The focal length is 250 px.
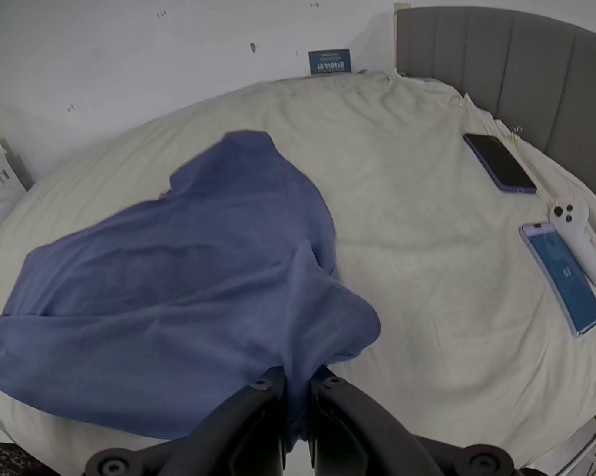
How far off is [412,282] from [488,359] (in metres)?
0.099

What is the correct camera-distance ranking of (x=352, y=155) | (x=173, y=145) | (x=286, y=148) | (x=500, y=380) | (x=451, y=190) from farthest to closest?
1. (x=173, y=145)
2. (x=286, y=148)
3. (x=352, y=155)
4. (x=451, y=190)
5. (x=500, y=380)

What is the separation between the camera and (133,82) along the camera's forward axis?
2.713ft

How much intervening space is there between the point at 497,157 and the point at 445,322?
0.327 meters

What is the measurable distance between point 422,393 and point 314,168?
0.998 ft

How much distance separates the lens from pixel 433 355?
0.528 ft

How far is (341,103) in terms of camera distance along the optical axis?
20.91 inches

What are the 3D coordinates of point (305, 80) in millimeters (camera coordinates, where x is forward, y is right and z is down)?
(831, 26, -609)

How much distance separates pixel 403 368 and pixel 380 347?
0.025 metres

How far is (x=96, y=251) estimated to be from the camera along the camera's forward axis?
0.273 meters

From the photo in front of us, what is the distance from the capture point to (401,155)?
0.342 metres

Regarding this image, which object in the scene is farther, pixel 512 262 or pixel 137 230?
pixel 137 230

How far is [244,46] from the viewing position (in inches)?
32.35

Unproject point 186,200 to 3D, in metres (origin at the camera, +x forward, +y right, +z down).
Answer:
(0.302, -0.146, -0.052)

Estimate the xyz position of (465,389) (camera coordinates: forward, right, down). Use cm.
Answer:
(13.6, 13.0, 11.3)

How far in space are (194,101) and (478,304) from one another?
120.9cm

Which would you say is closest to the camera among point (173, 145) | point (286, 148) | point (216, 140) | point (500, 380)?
point (500, 380)

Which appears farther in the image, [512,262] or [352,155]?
[352,155]

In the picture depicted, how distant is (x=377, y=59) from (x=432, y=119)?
0.733 metres

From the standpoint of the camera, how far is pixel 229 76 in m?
0.905

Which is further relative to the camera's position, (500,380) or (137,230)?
(137,230)

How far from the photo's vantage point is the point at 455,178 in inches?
11.65

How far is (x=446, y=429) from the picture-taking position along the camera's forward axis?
0.120m
